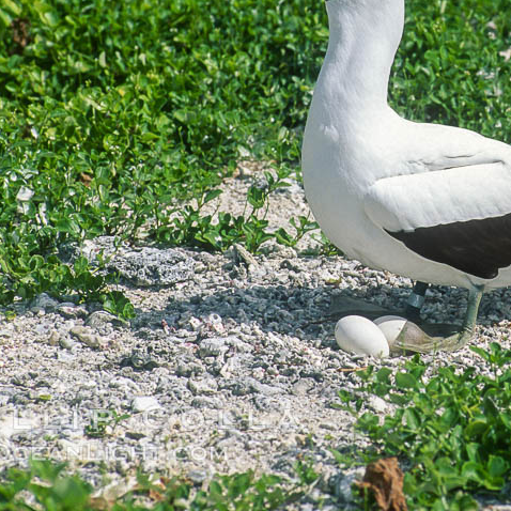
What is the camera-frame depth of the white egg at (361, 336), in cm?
869.5
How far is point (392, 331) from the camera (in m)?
8.883
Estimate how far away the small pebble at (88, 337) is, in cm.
896.1
